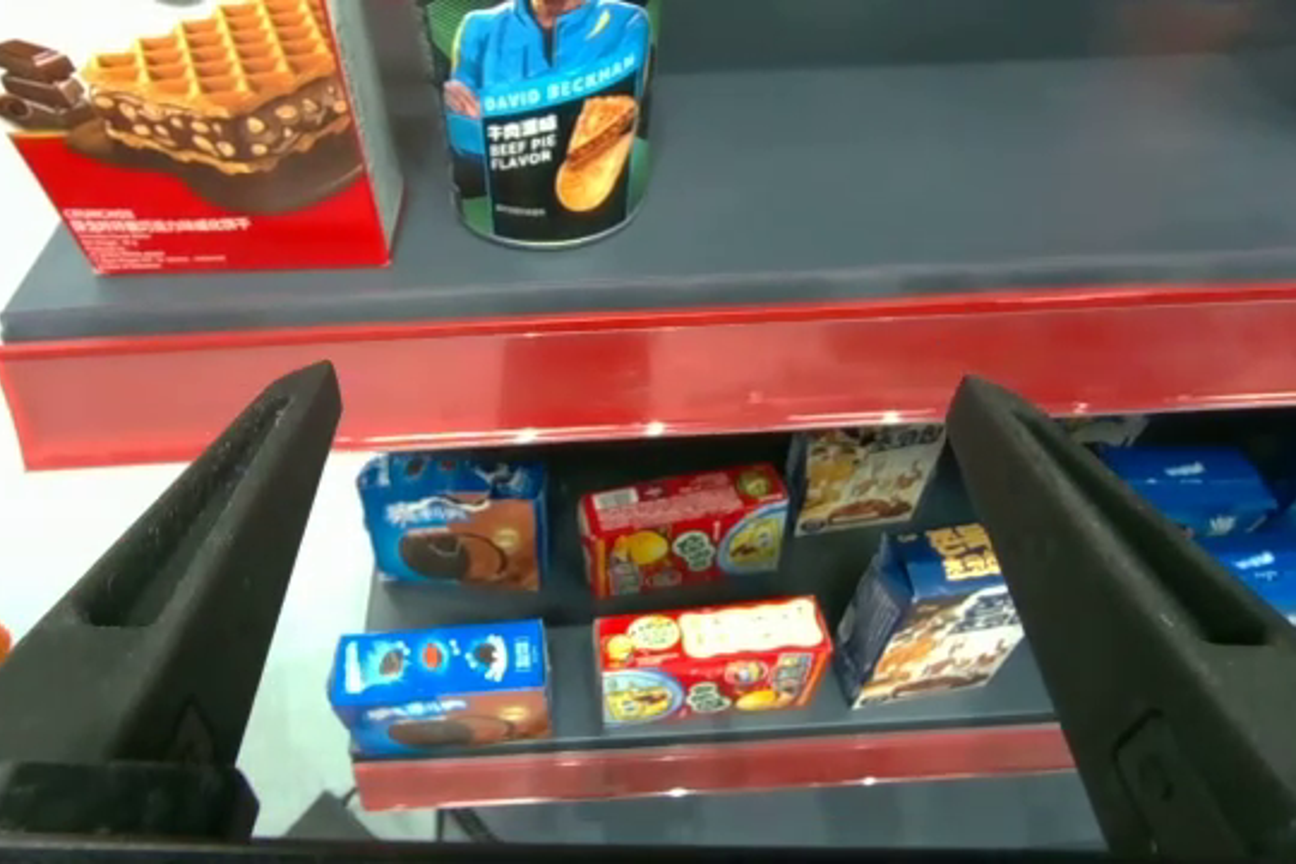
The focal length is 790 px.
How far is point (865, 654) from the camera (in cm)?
51.1
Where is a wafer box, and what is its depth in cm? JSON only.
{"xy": [193, 116], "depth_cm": 21.0}
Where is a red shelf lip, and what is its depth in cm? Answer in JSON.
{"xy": [1100, 349], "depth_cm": 24.5}
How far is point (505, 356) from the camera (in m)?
0.24
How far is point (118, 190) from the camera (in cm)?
22.6
